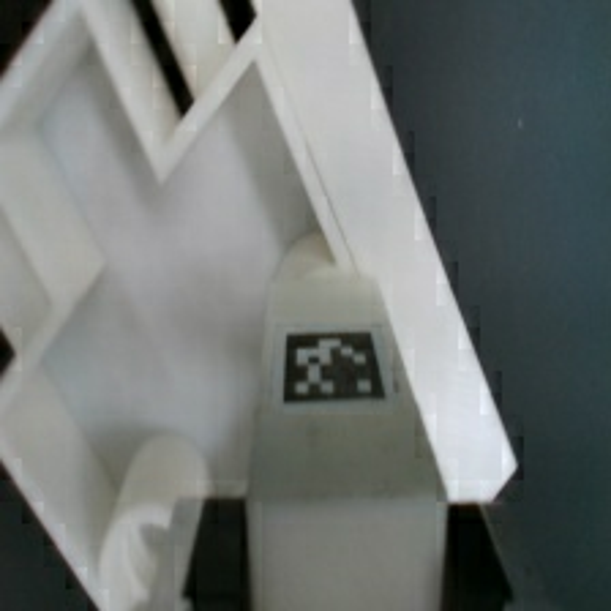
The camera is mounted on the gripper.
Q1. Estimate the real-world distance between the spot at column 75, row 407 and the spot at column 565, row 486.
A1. 19 centimeters

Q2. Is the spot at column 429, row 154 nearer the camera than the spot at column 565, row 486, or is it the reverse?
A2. Closer: the spot at column 429, row 154

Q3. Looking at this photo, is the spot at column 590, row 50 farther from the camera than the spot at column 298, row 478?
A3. Yes

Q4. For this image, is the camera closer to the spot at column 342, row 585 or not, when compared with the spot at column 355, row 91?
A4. Yes

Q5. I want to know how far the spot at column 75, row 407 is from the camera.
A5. 15 centimeters from the camera.

